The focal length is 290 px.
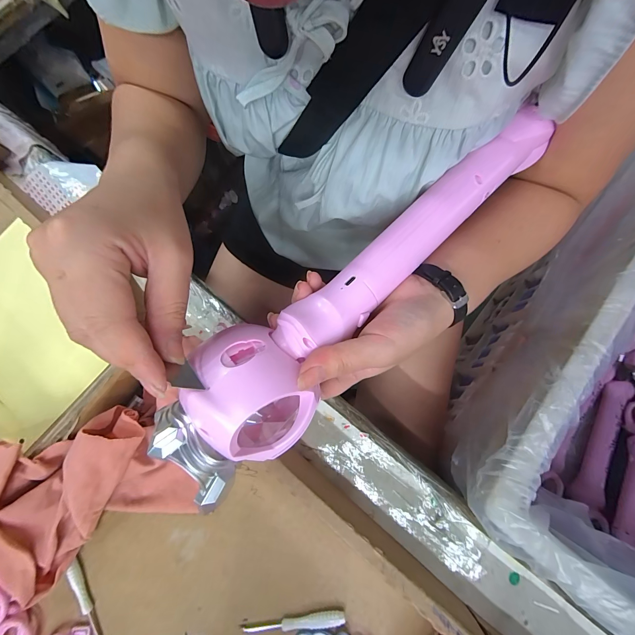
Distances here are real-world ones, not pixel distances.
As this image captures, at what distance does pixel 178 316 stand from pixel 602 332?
352 millimetres

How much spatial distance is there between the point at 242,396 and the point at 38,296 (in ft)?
1.043

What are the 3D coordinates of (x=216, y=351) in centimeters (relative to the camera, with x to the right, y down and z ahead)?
(-5.9, 2.0, 17.1)

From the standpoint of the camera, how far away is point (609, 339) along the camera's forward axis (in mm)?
265

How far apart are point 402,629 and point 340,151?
0.388 metres

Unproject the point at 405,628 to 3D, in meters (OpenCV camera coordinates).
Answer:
(0.071, 0.250, 0.235)

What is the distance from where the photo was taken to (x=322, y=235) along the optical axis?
0.394 metres

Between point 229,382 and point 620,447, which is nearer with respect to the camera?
point 229,382

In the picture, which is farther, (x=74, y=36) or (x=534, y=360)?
(x=74, y=36)

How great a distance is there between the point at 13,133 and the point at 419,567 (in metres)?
0.671

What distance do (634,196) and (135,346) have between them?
1.757 feet

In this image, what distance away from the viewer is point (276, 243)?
1.343 ft

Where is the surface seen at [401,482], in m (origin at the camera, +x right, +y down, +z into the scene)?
(0.077, 0.151, 0.268)

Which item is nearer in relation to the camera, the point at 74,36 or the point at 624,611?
the point at 624,611

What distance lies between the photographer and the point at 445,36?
15.2 centimetres

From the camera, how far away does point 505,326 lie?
528mm

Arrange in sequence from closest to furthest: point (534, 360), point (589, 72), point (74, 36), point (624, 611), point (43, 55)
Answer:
point (589, 72) < point (624, 611) < point (534, 360) < point (43, 55) < point (74, 36)

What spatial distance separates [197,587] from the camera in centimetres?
25.2

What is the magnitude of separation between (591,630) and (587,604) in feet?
0.152

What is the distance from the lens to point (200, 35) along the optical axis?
186 millimetres

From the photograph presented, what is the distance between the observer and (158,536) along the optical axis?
264mm

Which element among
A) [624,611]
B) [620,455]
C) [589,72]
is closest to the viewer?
[589,72]

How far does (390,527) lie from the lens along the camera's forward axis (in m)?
0.258
